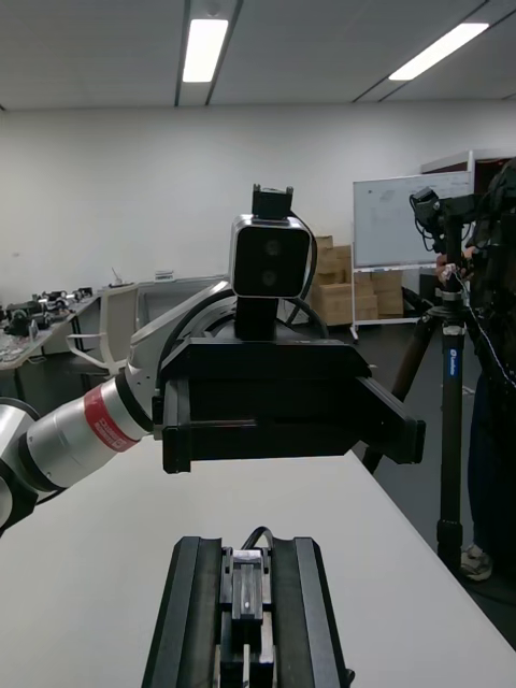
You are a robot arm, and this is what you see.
1. Distance of point [176, 244] from the lens? (Unit: feet) Digits only.
16.0
2. i need the depth for point [252, 156]
(Unit: feet) Digits only.
16.0
3. From the camera, how far is point [133, 326]? (Unit: feet) Digits only.
10.3
4. Need depth of point [165, 44] from the camera. (Unit: feet) Digits only.
11.1
5. checking depth order, point [406, 90] or point [39, 395] nearer the camera?
point [39, 395]
